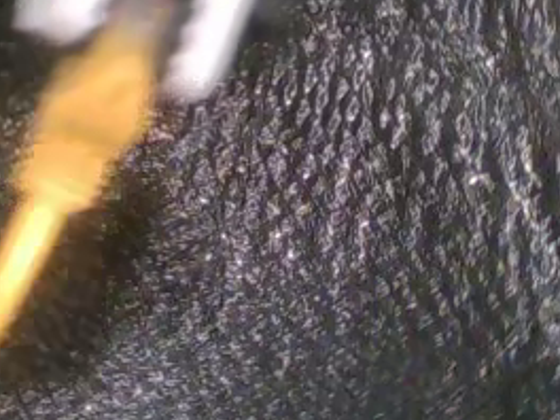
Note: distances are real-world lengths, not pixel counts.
[INFO] Distance (the spot at pixel x=387, y=416, the spot at pixel x=378, y=145): 4 inches
[INFO] the spot at pixel x=544, y=217 observed depth: 20 inches
[INFO] the spot at pixel x=438, y=5 range from camera: 20 inches
[INFO] the spot at pixel x=387, y=416 camera depth: 19 inches
[INFO] distance camera to the spot at pixel x=467, y=9: 20 inches
[INFO] viewer distance to the spot at pixel x=300, y=331: 19 inches
[INFO] the spot at pixel x=544, y=217 distance from the spot at pixel x=208, y=357: 6 inches
[INFO] the spot at pixel x=378, y=145 depth (from camera): 19 inches
